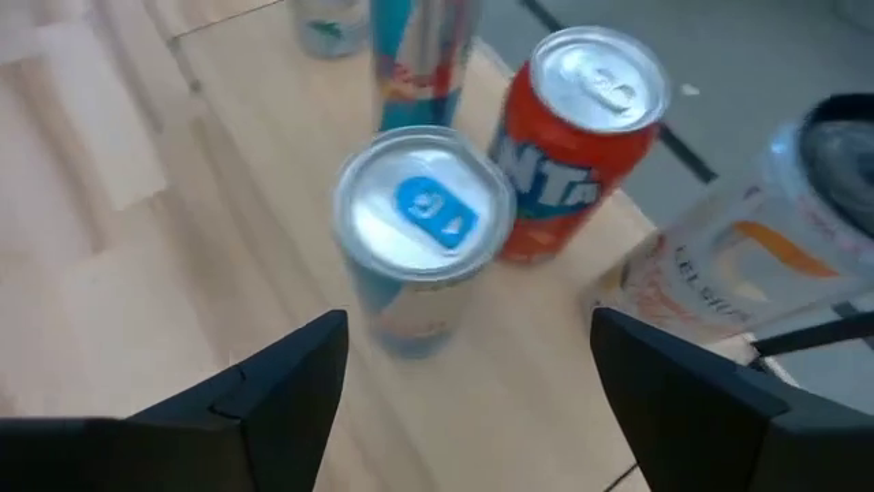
To pass between the white can at (766, 260) and the orange can at (581, 137) without going around either, which side of the white can at (766, 260) should the fingers skim past, right or left?
=> left
Is the orange can at (581, 137) neither right of the centre nor in the exact middle of the photo?
=> no
Were the white can at (766, 260) moved across to the gripper's other side, would it appear right of the gripper in the image?
=> no
